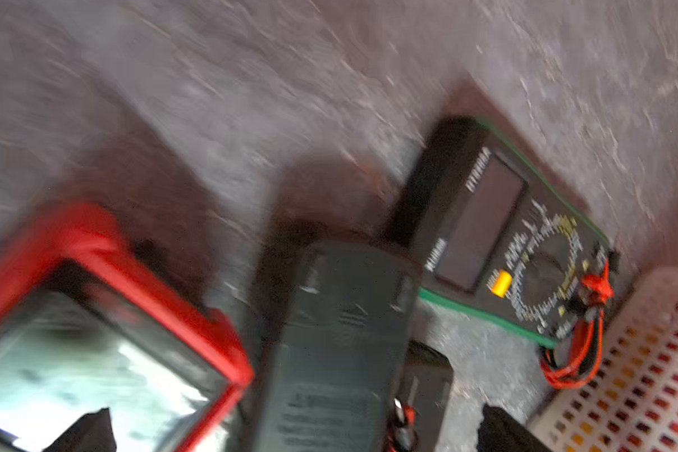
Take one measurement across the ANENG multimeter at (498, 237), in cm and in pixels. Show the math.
Actual span ≈ 8.0 cm
Edges: (462, 310), (533, 167)
Span in pixels = sqrt((533 - 462)^2 + (310 - 167)^2) = 160 px
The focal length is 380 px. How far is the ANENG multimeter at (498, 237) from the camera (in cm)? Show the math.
Distance from the camera = focal length * actual span / span in pixels = 380 * 8.0 / 160 = 19.0 cm
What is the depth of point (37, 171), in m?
0.130
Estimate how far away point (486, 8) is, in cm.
19.2
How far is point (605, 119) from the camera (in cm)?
25.8
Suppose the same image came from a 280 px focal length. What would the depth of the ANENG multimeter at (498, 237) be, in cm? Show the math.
Distance from the camera = focal length * actual span / span in pixels = 280 * 8.0 / 160 = 14.0 cm
